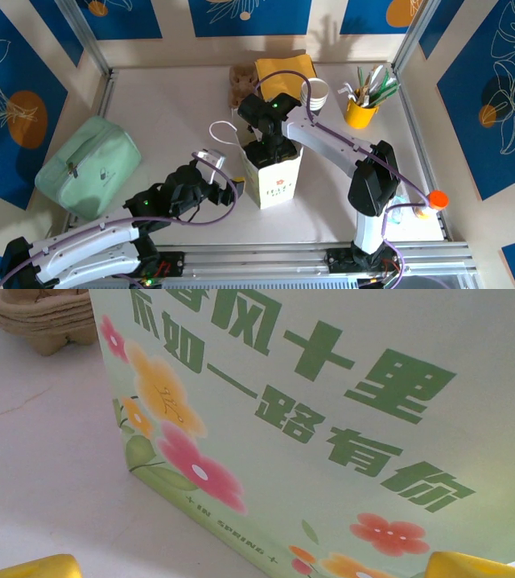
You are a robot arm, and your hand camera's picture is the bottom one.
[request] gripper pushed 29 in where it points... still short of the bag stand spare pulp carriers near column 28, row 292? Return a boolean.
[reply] false
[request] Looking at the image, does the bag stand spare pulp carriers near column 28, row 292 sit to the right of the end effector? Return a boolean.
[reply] false
